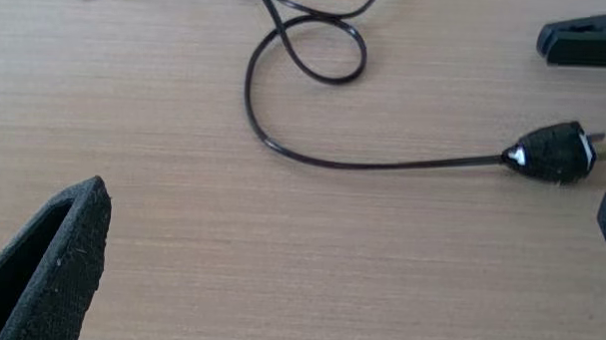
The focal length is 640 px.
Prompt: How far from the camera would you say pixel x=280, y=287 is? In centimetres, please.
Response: 30.7

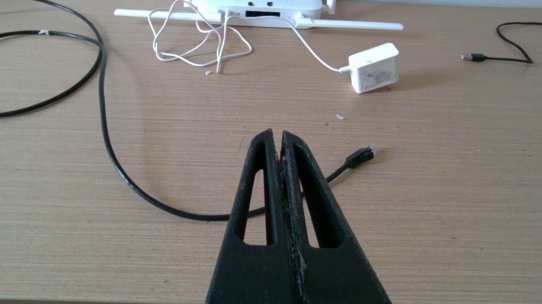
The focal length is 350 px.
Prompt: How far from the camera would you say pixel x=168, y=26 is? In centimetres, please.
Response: 53.9

